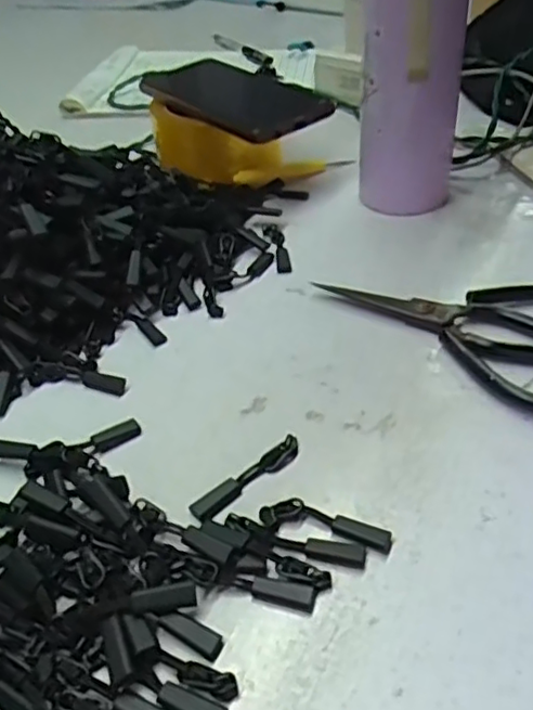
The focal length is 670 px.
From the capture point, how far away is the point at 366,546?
27.6 centimetres

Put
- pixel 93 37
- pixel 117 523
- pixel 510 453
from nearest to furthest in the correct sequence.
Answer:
1. pixel 117 523
2. pixel 510 453
3. pixel 93 37

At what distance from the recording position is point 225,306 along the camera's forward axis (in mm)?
404

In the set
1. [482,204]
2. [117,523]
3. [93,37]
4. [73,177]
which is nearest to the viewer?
[117,523]

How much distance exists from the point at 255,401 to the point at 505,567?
5.42 inches

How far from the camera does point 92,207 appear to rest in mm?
389

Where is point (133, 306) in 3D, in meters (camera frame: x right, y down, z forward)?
(-0.078, -0.029, 0.395)

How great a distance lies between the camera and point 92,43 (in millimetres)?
909

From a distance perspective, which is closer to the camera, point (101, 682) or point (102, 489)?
point (101, 682)

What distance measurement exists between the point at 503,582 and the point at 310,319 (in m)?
0.181

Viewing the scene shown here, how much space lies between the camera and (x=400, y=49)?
392 mm

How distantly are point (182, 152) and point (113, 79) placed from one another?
27.3cm

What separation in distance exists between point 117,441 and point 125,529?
5.9 centimetres

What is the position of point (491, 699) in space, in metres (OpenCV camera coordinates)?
(0.075, 0.115, 0.233)

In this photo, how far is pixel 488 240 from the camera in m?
0.448

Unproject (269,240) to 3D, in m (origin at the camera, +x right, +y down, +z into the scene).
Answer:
(0.002, -0.078, 0.455)

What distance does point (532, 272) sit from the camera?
0.435 metres

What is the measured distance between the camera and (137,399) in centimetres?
35.0

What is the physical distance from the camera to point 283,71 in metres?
0.691

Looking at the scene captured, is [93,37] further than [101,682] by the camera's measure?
Yes

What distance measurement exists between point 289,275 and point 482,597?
227mm

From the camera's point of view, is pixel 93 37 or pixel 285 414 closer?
pixel 285 414

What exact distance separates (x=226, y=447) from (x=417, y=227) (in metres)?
0.220
